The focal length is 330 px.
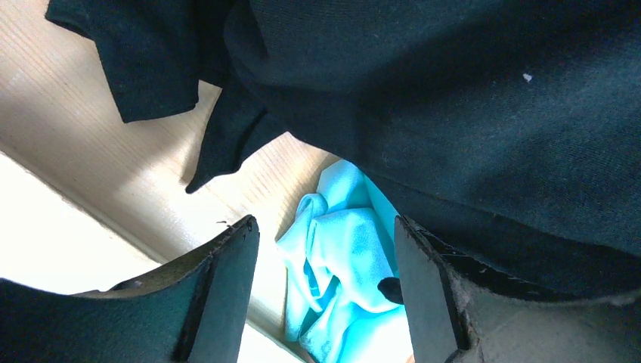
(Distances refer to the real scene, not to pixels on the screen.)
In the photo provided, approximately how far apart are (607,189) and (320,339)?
211 millimetres

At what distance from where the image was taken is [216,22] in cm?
19.1

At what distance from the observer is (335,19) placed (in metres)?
0.10

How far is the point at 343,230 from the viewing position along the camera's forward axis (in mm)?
219

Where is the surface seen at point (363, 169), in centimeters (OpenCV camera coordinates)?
(2.1, -0.6, 17.9)

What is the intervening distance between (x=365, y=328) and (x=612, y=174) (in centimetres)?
18.0

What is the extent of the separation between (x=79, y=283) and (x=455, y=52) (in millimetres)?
200

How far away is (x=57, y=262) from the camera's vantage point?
6.23 inches

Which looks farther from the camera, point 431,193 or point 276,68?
point 431,193

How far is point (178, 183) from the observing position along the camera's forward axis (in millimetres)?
193

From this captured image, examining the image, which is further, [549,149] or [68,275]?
[68,275]

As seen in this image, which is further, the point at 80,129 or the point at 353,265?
the point at 353,265

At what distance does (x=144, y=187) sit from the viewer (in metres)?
0.18

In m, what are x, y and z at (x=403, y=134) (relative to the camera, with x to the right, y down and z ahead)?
(0.030, -0.019, 0.128)

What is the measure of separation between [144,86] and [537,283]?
0.20 metres

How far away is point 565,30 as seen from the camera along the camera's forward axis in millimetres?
74

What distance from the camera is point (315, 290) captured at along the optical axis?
0.779 ft
